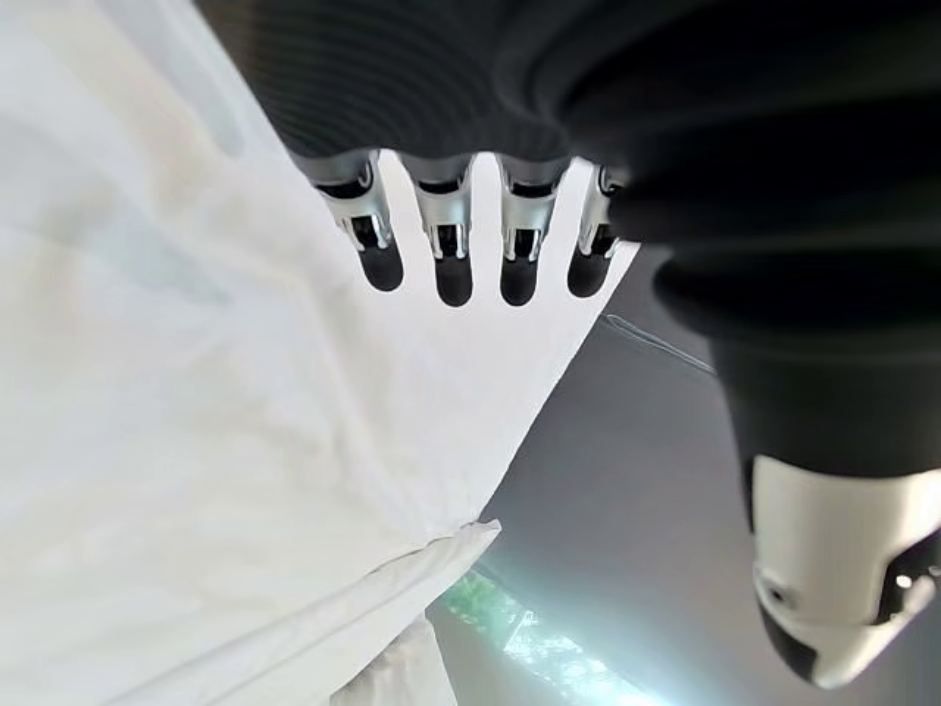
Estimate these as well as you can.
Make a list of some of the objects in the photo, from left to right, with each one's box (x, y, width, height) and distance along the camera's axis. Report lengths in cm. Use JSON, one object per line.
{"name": "white cloth", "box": [0, 0, 631, 706], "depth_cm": 24.3}
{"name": "white cloth", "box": [110, 524, 388, 182], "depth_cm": 49.4}
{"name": "white cloth", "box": [329, 616, 128, 90], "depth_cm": 72.4}
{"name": "thin grey cord", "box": [600, 313, 116, 62], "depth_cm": 133.9}

